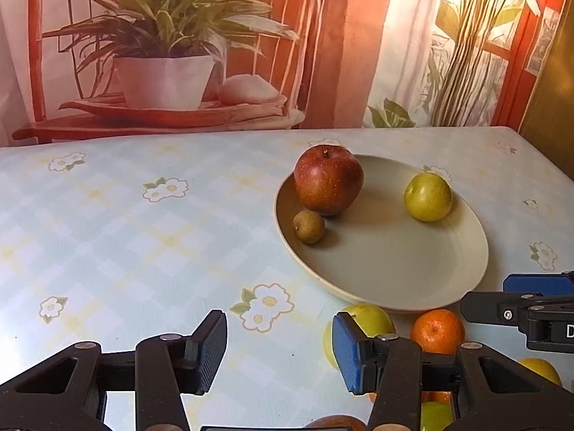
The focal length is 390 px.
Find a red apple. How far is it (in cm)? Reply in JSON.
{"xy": [328, 179], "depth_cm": 31.7}
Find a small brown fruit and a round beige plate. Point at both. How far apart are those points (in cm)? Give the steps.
Small brown fruit: at (309, 226), depth ~ 31.7 cm
Round beige plate: at (389, 287), depth ~ 30.2 cm
Difference in the image plane ~ 8.1 cm
Depth difference = 31.7 - 30.2 = 1.5 cm
Distance = sqrt(difference in the image plane**2 + depth difference**2) = sqrt(8.1**2 + 1.5**2) = 8.2 cm
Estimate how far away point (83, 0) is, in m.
0.402
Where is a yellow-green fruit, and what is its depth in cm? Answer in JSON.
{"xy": [428, 196], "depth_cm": 34.1}
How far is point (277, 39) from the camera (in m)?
0.505
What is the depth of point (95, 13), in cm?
41.9
